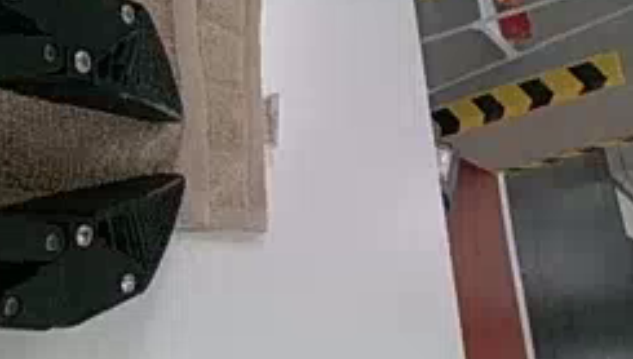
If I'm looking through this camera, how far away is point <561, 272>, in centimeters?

343.4

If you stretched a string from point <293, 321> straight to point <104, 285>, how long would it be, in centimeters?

10.4

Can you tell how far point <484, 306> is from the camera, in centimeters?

240.9

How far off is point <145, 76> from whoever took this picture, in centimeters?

19.0

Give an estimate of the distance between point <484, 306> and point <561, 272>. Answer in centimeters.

131.1

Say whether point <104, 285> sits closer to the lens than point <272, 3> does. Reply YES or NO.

YES.

